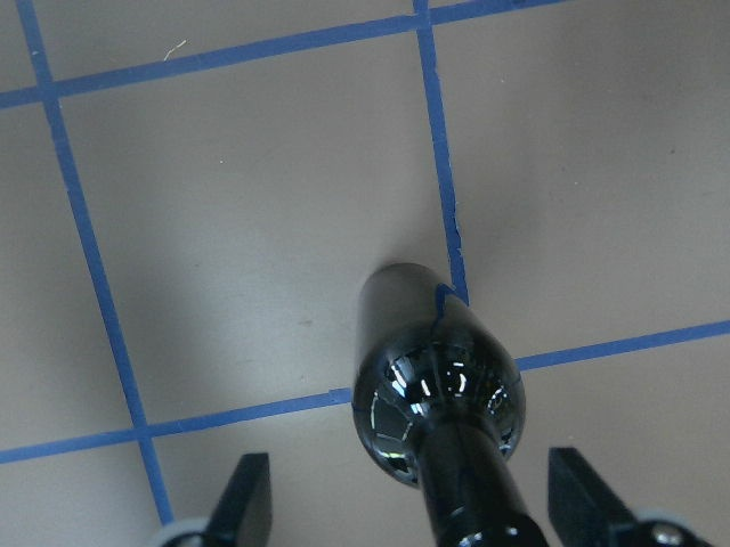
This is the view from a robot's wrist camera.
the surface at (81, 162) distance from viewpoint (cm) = 34.0
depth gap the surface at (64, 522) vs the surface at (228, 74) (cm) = 5.6
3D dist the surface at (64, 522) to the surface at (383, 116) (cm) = 37.4
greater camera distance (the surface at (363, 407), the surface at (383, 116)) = surface at (383, 116)
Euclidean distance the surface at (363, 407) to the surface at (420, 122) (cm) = 20.4
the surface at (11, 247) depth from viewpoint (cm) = 35.0
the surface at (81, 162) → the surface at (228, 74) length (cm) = 11.2
